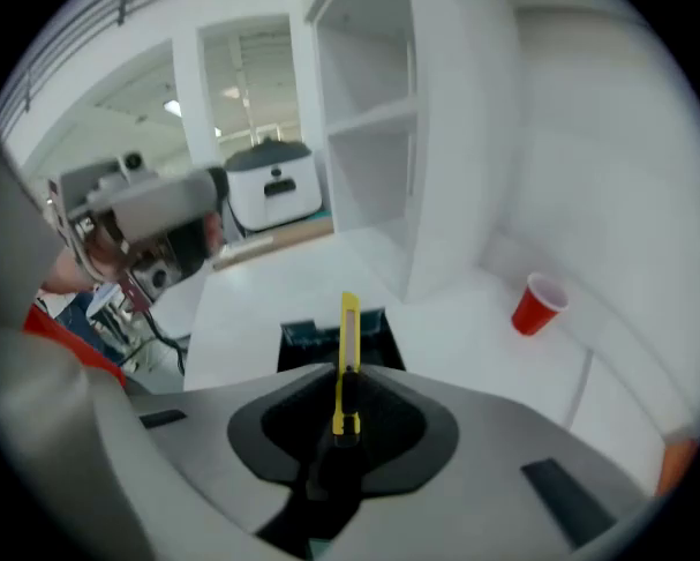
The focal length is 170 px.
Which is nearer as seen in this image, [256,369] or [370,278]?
[256,369]

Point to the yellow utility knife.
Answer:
(348, 331)

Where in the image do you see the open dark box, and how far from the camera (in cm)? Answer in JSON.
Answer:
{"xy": [308, 343], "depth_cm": 21.5}

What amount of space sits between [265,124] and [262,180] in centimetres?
495.4

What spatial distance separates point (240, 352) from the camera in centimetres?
23.2

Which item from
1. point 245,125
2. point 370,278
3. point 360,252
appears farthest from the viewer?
point 245,125

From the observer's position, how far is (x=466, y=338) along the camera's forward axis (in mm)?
199

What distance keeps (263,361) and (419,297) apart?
0.245 m

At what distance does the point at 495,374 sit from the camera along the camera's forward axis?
0.159 meters

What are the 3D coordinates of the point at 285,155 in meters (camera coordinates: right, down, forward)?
(-0.310, -0.591, 0.688)

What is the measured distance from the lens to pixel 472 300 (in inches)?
9.49

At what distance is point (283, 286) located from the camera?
12.91 inches

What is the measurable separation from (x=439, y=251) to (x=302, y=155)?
2.815 ft

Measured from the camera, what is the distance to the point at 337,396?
0.099 m

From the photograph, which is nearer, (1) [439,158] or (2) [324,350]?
(1) [439,158]

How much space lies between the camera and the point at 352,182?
362 millimetres

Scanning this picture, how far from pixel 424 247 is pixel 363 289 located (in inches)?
5.17

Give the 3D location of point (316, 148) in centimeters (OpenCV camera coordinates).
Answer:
(-22.9, -88.2, 98.2)

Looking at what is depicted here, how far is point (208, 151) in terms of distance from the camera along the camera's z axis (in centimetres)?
91.7
